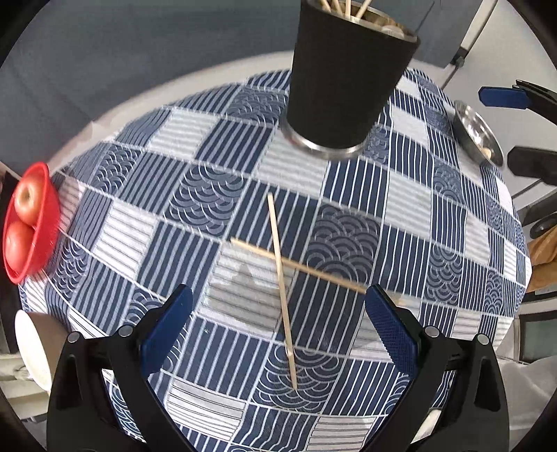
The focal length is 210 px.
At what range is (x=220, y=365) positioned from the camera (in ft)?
0.543

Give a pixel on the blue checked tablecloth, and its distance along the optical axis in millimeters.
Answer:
(195, 194), 212 millimeters

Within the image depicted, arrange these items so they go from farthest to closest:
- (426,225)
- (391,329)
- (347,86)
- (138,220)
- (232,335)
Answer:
1. (426,225)
2. (138,220)
3. (232,335)
4. (347,86)
5. (391,329)

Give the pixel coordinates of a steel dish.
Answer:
[478,134]

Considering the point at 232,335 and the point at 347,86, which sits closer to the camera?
the point at 347,86

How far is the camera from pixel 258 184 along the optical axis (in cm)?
21.9

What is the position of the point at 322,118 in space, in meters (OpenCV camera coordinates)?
(0.043, -0.105, 0.184)

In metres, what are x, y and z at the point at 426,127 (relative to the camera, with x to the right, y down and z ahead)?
(0.259, -0.172, 0.274)

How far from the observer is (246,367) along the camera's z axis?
167mm

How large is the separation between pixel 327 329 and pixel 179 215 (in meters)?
0.186

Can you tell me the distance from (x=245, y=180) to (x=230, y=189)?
0.019 metres

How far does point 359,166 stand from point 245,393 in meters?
0.277

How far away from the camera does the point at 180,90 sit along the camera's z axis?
0.262 metres

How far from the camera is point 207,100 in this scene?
0.252 meters

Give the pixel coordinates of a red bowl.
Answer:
(41,223)

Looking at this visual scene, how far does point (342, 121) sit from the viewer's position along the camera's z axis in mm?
181

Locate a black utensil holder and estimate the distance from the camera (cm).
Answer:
[344, 86], 14.1 cm

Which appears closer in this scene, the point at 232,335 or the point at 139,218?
the point at 232,335

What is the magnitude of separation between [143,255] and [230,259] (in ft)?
0.312

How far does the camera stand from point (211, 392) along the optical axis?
0.508 ft

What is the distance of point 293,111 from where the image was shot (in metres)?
0.206
